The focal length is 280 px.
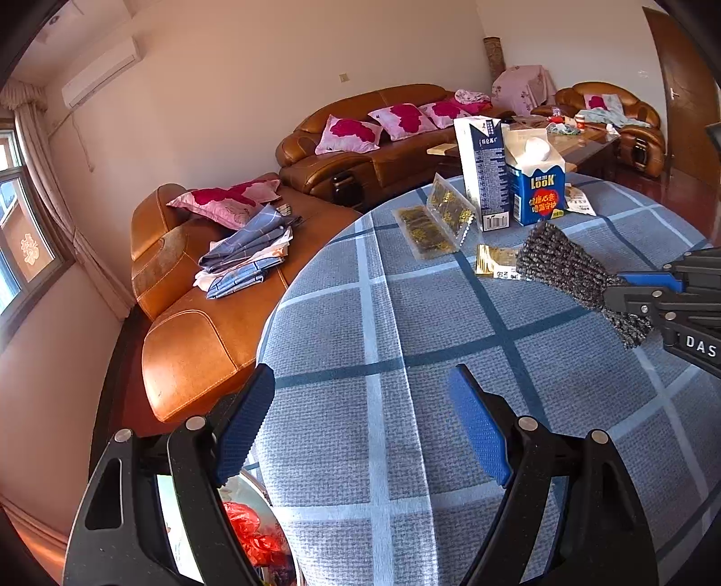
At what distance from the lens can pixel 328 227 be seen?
946 millimetres

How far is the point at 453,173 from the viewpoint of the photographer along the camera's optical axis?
1.298 metres

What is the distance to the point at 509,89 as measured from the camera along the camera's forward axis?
7.739 ft

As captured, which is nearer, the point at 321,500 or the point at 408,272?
the point at 321,500

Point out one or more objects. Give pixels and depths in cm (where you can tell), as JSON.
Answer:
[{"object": "gold snack wrapper", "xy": [496, 261], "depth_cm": 23.1}, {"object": "white bin", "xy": [253, 532]}]

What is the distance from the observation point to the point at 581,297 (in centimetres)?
14.9

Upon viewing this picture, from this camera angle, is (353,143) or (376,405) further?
(353,143)

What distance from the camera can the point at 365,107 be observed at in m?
2.092

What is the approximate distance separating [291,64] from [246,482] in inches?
114.36

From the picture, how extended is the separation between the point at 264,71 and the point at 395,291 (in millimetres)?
2690

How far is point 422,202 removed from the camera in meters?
0.382

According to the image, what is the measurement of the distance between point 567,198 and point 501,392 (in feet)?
0.920

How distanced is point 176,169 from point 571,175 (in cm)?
262.2

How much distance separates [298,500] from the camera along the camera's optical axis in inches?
5.23

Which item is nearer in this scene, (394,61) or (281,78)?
(281,78)

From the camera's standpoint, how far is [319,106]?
2177 mm

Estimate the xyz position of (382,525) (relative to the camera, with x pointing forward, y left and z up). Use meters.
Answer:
(0.110, -0.011, -0.122)

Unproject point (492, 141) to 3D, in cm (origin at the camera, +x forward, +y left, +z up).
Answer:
(23.3, -13.6, 16.0)
